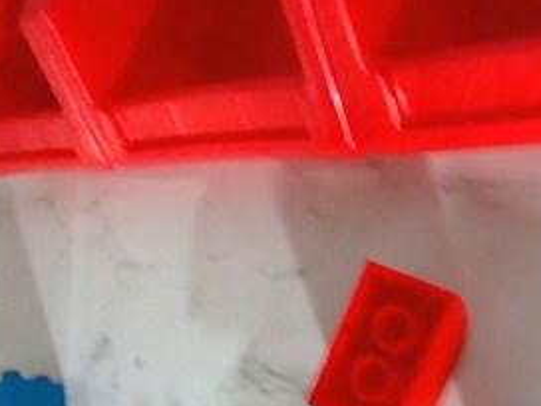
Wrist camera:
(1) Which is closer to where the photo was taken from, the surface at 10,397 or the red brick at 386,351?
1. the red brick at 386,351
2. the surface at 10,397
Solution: 1.
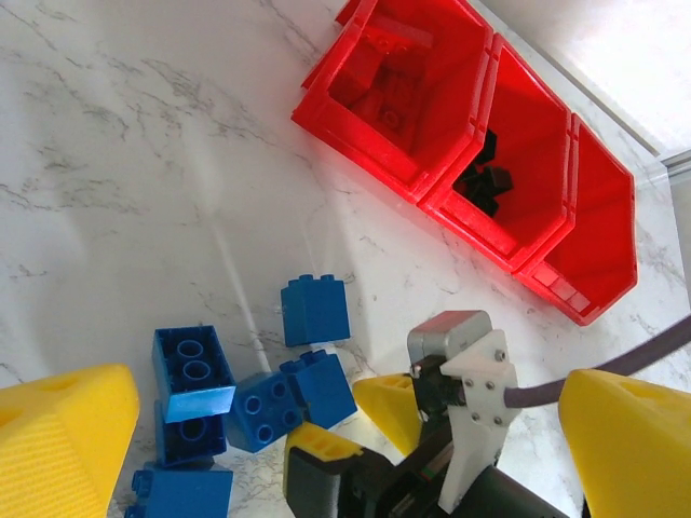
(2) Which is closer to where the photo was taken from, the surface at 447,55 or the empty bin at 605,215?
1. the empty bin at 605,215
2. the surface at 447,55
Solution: 2.
